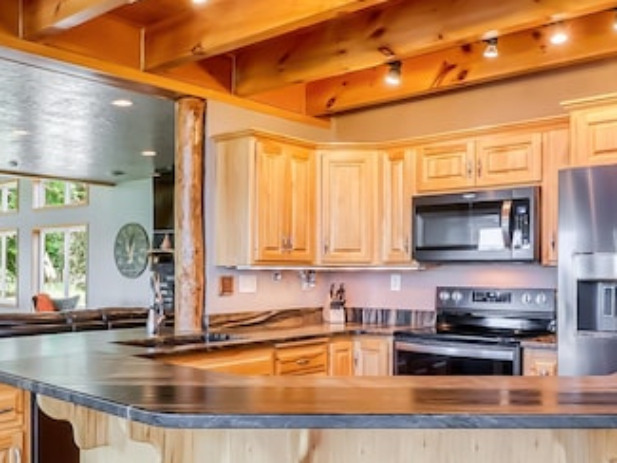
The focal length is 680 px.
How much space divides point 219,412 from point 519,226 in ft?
10.2

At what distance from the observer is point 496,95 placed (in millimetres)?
4618

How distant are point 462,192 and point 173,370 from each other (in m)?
2.79

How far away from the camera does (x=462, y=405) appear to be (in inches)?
55.9

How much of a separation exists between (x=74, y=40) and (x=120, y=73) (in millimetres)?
325

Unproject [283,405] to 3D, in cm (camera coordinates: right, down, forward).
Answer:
(-5, 37, 141)

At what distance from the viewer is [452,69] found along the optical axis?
14.6 feet

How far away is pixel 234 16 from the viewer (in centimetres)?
338

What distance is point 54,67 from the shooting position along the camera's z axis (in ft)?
11.5

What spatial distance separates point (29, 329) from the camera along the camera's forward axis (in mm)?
4715

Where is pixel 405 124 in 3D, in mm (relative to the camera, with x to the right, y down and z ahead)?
(657, -740, 4962)

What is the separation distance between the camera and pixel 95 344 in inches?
122

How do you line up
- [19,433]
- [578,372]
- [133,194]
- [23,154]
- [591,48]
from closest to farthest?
[19,433] < [578,372] < [591,48] < [23,154] < [133,194]

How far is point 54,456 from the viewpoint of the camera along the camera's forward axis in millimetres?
2682

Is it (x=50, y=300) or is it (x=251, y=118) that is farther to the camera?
(x=50, y=300)

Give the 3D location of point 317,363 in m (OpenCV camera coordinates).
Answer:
(0.05, 0.79, 4.07)

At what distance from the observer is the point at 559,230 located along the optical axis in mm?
3498

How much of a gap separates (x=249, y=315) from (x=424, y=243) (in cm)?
119

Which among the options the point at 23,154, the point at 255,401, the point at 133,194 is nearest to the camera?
the point at 255,401

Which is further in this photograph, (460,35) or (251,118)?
(251,118)

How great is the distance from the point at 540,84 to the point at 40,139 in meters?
3.90

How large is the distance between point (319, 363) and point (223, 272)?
2.69 feet

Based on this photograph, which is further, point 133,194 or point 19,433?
point 133,194
